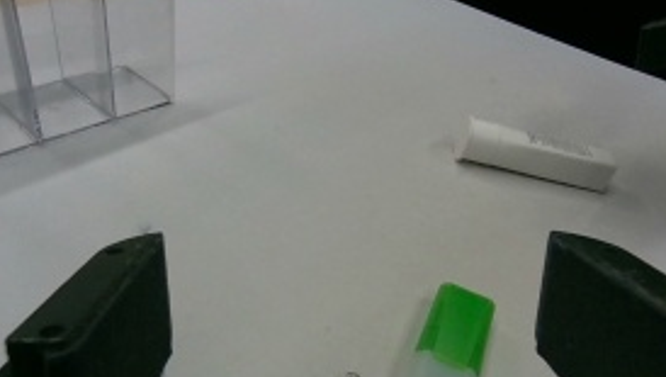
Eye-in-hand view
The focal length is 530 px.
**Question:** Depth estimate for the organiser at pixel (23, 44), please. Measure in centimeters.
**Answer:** Its depth is about 23.2 cm.

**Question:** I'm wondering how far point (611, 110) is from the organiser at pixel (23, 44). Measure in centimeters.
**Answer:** My estimate is 40.3 cm.

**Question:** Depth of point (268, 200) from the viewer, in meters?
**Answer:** Maybe 0.258 m.

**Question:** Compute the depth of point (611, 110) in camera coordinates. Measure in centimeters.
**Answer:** The depth is 42.3 cm.

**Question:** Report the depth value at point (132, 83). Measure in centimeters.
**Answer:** Its depth is about 28.5 cm.

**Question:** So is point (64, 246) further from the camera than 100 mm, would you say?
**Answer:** Yes.

